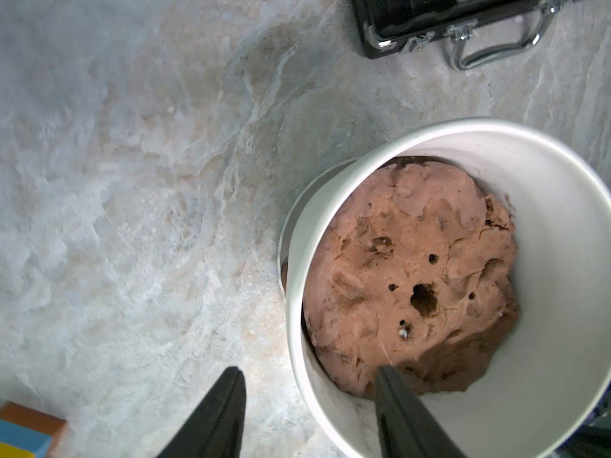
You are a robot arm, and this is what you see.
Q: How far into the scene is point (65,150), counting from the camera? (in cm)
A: 27.3 centimeters.
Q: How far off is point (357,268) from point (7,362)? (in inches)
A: 15.5 inches.
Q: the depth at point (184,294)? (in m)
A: 0.294 meters.
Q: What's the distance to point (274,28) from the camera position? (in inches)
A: 11.0 inches.
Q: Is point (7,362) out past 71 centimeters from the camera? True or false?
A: False.
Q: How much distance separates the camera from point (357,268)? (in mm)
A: 188 millimeters.
